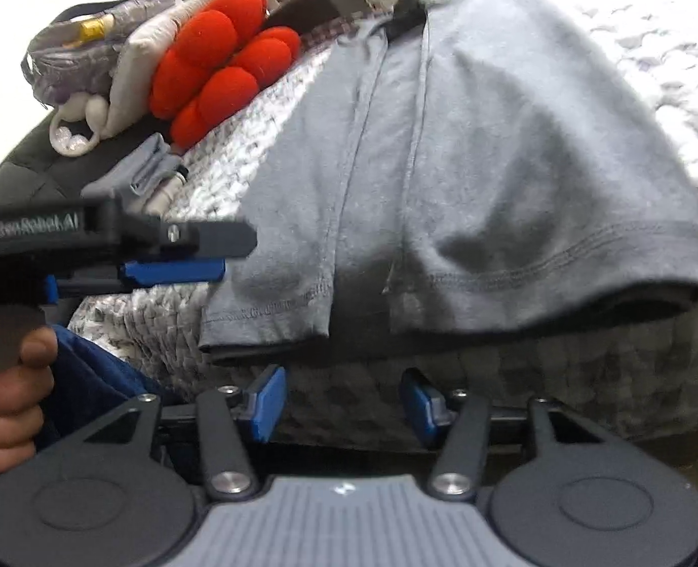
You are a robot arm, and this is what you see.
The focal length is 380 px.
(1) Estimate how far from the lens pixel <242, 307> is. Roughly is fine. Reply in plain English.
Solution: Measured from the camera, pixel <242, 307> is 20 cm away.
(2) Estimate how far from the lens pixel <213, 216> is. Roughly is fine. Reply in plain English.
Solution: Measured from the camera, pixel <213, 216> is 31 cm away.
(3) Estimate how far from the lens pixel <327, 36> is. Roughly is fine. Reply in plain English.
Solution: Measured from the camera, pixel <327, 36> is 77 cm away.
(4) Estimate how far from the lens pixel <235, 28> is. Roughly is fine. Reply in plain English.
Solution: Measured from the camera, pixel <235, 28> is 64 cm away.
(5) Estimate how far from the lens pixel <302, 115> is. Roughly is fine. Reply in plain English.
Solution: Measured from the camera, pixel <302, 115> is 32 cm away.
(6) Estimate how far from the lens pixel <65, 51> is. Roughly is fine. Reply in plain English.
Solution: Measured from the camera, pixel <65, 51> is 56 cm away.
